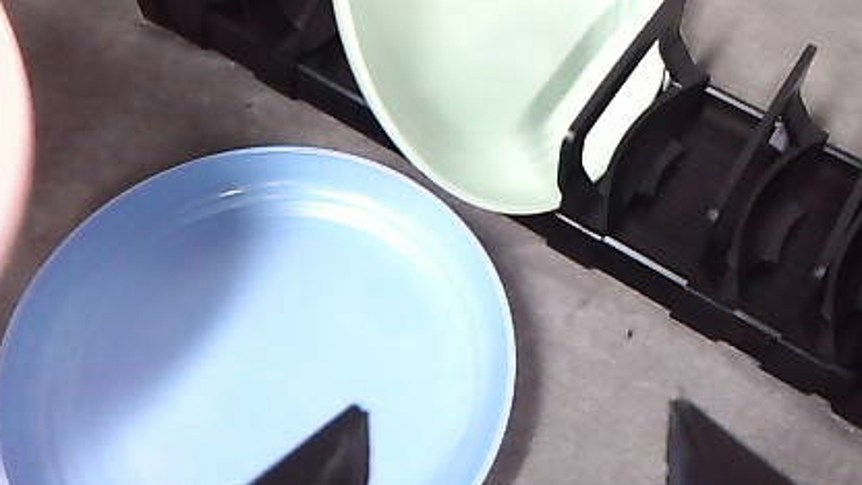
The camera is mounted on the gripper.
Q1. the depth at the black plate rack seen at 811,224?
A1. 43.3 cm

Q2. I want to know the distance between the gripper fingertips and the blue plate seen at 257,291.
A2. 30.1 cm

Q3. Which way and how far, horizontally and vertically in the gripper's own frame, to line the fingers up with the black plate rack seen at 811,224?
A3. right: 13.6 cm; down: 9.1 cm

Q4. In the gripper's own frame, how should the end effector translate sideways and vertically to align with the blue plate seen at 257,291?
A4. left: 11.2 cm; down: 10.6 cm

